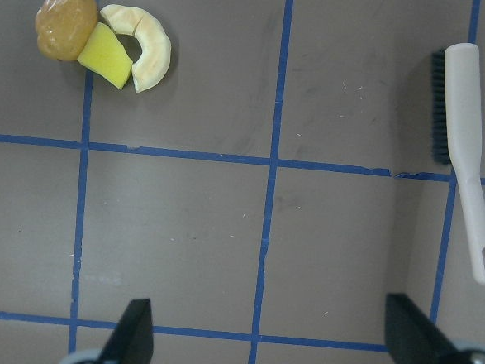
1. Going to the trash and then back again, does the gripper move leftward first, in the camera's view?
Yes
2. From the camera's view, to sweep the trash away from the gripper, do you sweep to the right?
No
